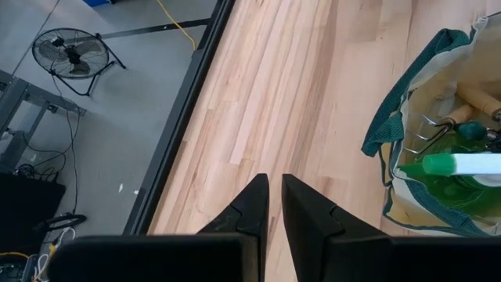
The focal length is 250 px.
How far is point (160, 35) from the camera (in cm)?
223.9
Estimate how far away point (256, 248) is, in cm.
6.2
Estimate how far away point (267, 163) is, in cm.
42.7
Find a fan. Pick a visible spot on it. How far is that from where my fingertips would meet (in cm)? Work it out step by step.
Where the fingertips would meet: pixel (276, 187), depth ≈ 11.0 cm
Fan: pixel (70, 51), depth ≈ 201.9 cm
Forward = object depth − fingertip depth = 201.9 − 11.0 = 190.9 cm
Right of the fingertips ≈ -147.4 cm
Down from the fingertips ≈ -76.0 cm
Total distance = √(forward² + right² + down²) = √(190.9² + (-147.4)² + (-76.0)²) = 252.9 cm
